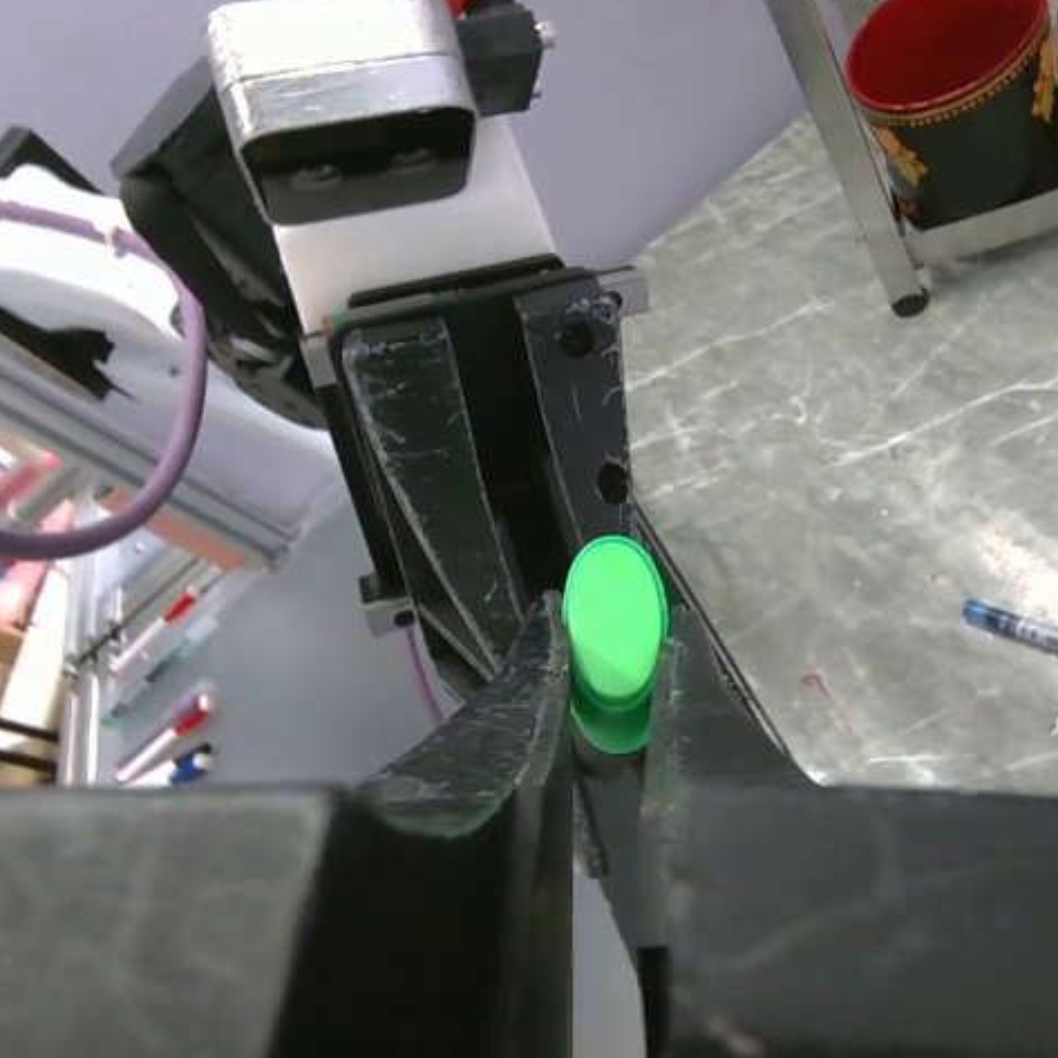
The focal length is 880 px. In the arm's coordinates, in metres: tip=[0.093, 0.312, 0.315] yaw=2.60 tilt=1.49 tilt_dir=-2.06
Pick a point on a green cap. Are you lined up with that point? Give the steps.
Green cap: at (616, 598)
Spot straight below the gripper: (1030, 919)
Offset right in the image ~ 0.011 m, after correcting for the viewing angle (in raw pixels, the point is left of the landing spot)
Offset up in the image ~ -0.006 m, after correcting for the viewing angle (in raw pixels, the point is above the landing spot)
Image right, in the arm's axes = (cos(yaw), sin(yaw)) = (cos(2.60), sin(2.60)) = (-0.857, 0.516)
Image up, in the arm's axes = (-sin(yaw), cos(yaw)) = (-0.516, -0.857)
Move = offset right * image right + offset up * image up = 0.011 * (-0.857, 0.516) + (-0.006) * (-0.516, -0.857) = (-0.006, 0.011) m
New position = tip + move = (0.093, 0.312) + (-0.006, 0.011) = (0.087, 0.323) m
Length of the move = sqrt((-0.006)**2 + 0.011**2) = 0.013 m
Lined up (within 0.02 m)? 0.013 < 0.02, so yes
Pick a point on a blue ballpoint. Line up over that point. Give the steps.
Blue ballpoint: at (983, 616)
Spot straight below the gripper: (1030, 919)
Offset right in the image ~ 0.009 m, after correcting for the viewing angle (in raw pixels, the point is left of the landing spot)
Offset up in the image ~ 0.136 m
Image right, in the arm's axes = (cos(yaw), sin(yaw)) = (cos(2.60), sin(2.60)) = (-0.857, 0.516)
Image up, in the arm's axes = (-sin(yaw), cos(yaw)) = (-0.516, -0.857)
Move = offset right * image right + offset up * image up = 0.009 * (-0.857, 0.516) + 0.136 * (-0.516, -0.857) = (-0.078, -0.112) m
New position = tip + move = (0.093, 0.312) + (-0.078, -0.112) = (0.015, 0.200) m
Length of the move = sqrt((-0.078)**2 + (-0.112)**2) = 0.136 m
Lined up to begin with (within 0.02 m)? 0.136 >= 0.02, so no
